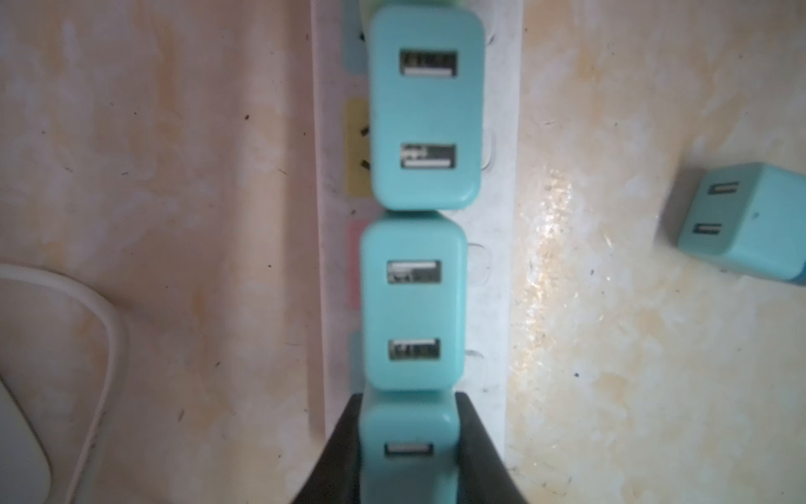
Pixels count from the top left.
<question>Suppose you skip the white power strip except when it is farther from the camera than the teal plug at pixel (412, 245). Do you skip the white power strip?</question>
<answer>no</answer>
<question>If paint floods the photo upward from the bottom, does the white power strip stay clear of it longer than the teal USB charger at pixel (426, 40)?</question>
<answer>no</answer>
<question>When painting this scene from back to front, would the teal plug be painted before the white power strip?</question>
<answer>no</answer>
